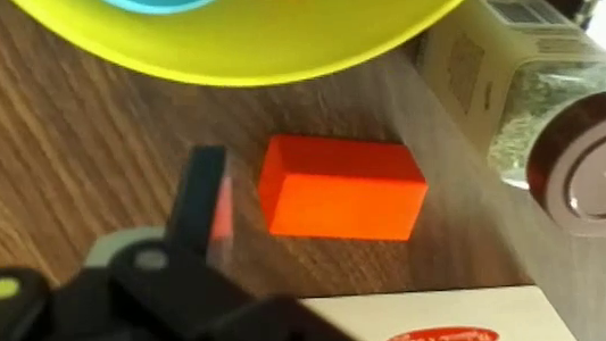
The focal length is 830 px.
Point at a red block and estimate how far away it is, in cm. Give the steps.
Pixel: (339, 188)
Edge pixels: (258, 183), (425, 195)
Apparent size = √((425 - 258)² + (195 - 183)²) = 167 px
Real size ≈ 6.6 cm
Distance = focal length × real size / apparent size = 830 × 6.6 / 167 = 32.8 cm
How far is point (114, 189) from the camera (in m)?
0.332
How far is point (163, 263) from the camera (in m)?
0.113
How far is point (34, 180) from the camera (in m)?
0.321
